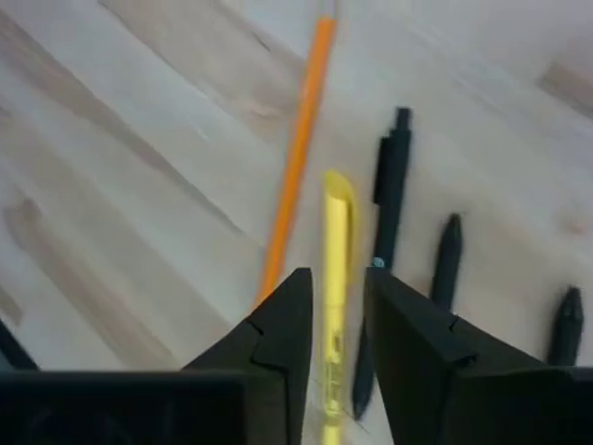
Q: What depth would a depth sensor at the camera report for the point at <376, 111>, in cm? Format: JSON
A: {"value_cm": 18.0}
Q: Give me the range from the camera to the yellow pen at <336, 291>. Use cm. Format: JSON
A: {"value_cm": 18.6}
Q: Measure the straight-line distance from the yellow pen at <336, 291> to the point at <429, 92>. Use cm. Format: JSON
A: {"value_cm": 9.6}
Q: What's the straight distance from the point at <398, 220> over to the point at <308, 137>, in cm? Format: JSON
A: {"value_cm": 5.8}
